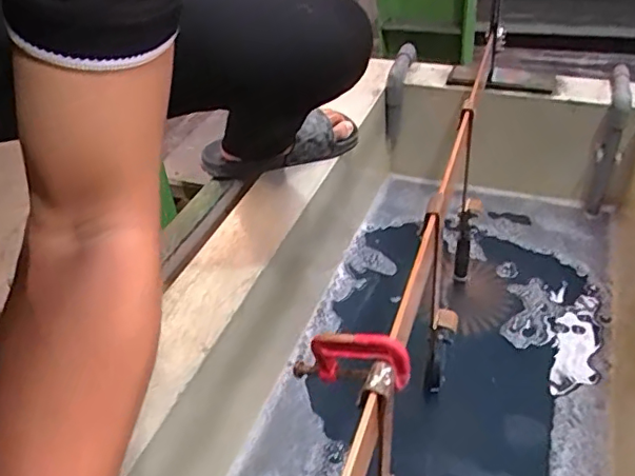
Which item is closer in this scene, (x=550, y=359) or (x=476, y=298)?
(x=550, y=359)

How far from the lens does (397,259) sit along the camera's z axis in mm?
1116

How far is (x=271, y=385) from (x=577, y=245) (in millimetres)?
645

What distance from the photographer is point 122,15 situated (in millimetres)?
248

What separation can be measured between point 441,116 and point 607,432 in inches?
27.46

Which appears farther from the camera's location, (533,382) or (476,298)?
(476,298)

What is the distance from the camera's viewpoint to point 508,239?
1157 millimetres

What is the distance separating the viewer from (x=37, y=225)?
0.989ft

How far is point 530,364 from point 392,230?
1.221 ft

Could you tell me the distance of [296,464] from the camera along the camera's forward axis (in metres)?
0.810

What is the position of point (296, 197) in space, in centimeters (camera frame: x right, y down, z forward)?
(-3.3, -6.3, 91.3)

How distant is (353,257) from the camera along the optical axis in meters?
1.148

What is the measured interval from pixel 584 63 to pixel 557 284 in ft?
4.038

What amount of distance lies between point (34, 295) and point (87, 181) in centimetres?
6.6

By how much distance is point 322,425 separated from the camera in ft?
2.806

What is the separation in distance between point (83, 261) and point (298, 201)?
2.052ft

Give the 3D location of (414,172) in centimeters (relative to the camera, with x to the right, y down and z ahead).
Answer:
(20.9, -14.2, 127.0)

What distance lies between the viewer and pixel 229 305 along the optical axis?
745mm

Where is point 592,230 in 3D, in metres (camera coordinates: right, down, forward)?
(0.532, -0.015, 1.140)

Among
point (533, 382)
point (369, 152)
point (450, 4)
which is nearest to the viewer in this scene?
point (533, 382)

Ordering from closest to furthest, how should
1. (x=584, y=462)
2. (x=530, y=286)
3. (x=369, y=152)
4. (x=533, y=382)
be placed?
(x=584, y=462)
(x=533, y=382)
(x=530, y=286)
(x=369, y=152)

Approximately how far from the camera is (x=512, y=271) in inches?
42.79

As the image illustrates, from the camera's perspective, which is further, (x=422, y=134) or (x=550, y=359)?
(x=422, y=134)
